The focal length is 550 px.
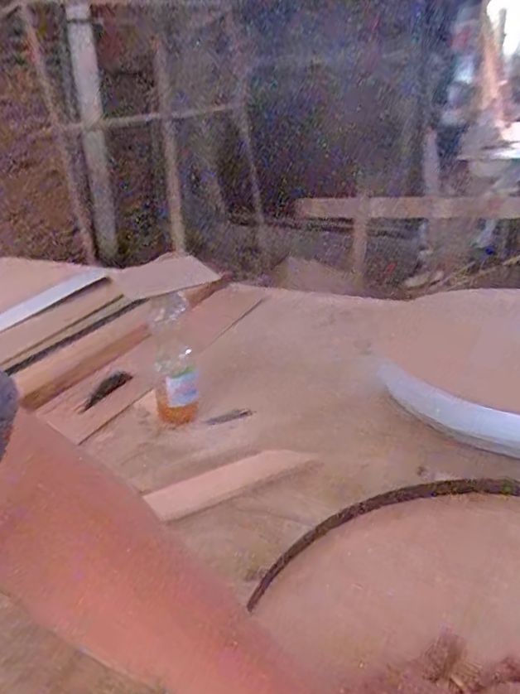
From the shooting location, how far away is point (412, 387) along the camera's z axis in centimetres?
79.6

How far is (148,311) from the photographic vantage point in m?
0.80

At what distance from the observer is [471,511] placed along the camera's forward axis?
0.55 meters

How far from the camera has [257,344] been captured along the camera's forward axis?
93.7 cm

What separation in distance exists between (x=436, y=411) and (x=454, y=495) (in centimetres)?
22.8

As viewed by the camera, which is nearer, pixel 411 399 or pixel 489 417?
pixel 489 417

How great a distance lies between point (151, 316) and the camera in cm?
80.4

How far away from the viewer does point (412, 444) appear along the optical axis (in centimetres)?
80.9

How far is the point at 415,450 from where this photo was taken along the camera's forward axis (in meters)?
0.80

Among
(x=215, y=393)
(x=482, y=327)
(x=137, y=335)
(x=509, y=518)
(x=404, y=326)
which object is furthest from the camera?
(x=215, y=393)

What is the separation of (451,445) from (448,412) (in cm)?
4.7

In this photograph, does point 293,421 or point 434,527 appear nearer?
point 434,527

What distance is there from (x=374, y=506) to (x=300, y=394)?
35.0 centimetres

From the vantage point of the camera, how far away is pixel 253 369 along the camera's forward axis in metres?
0.94

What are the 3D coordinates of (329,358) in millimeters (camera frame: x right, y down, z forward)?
(109, 18, 866)

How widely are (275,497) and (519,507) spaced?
293 mm

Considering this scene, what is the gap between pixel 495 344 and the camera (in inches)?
27.23

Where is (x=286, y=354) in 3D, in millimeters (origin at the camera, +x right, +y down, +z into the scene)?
(43, 12, 913)

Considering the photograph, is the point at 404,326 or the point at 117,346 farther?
the point at 117,346

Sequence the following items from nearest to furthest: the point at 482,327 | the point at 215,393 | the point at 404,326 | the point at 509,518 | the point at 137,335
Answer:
the point at 509,518, the point at 482,327, the point at 404,326, the point at 137,335, the point at 215,393

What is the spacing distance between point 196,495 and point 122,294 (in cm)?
31.5

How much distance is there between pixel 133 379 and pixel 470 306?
514 mm

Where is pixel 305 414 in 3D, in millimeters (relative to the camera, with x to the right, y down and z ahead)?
(74, 111, 905)
